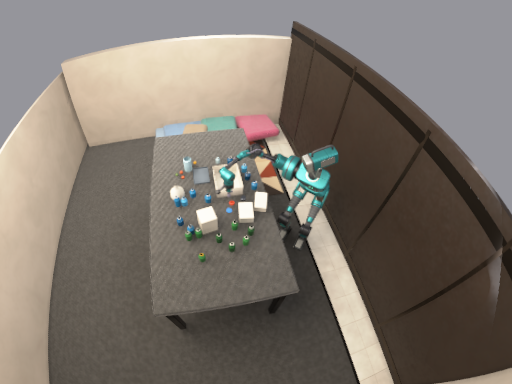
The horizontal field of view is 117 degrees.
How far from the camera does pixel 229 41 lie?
268.5 cm

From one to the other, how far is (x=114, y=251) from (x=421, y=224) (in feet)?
8.834

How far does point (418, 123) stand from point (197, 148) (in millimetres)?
1819

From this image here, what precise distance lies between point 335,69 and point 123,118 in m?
2.808

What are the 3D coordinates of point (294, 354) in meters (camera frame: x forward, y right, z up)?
(1.766, 0.322, -1.358)

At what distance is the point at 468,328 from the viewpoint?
93.5 cm

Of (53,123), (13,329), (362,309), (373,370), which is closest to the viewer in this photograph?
(13,329)

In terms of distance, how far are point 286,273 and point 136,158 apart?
8.571ft

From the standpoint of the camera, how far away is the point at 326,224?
2.669 meters

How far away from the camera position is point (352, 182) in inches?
84.23

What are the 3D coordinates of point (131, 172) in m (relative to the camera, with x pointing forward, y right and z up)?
(2.946, -1.607, 0.252)

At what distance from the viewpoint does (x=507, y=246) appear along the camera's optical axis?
2.460 ft

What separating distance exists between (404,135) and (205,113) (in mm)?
2723

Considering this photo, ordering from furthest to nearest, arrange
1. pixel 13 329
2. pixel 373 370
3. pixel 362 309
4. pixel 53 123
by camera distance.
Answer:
pixel 53 123 → pixel 362 309 → pixel 373 370 → pixel 13 329

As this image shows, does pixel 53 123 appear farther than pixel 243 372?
Yes

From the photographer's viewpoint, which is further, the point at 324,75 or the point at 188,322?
the point at 324,75

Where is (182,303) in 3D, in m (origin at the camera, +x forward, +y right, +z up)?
(1.333, -0.434, -0.659)

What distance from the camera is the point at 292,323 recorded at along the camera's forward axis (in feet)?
6.402

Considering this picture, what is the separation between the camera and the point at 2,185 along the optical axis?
1.319 metres

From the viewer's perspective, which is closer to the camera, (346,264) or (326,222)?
(346,264)

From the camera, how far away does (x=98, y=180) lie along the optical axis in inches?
110.58

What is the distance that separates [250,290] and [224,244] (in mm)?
360

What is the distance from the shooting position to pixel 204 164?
2.105m
